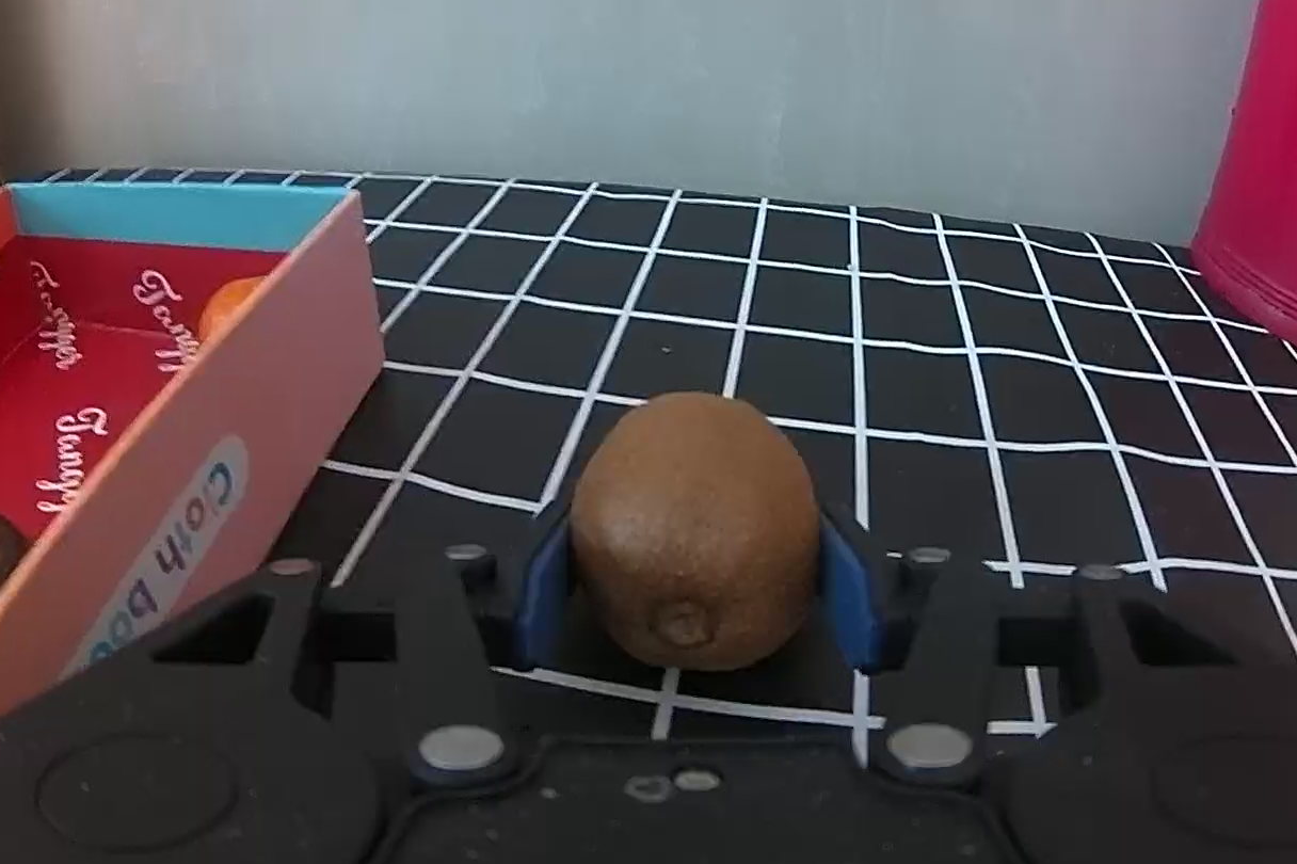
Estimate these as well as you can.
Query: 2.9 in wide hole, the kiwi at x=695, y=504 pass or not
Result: Yes.
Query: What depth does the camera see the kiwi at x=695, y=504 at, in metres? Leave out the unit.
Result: 0.123
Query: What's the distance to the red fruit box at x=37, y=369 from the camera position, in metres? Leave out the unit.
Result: 0.217
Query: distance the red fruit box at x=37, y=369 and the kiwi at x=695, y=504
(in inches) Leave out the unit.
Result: 10.3
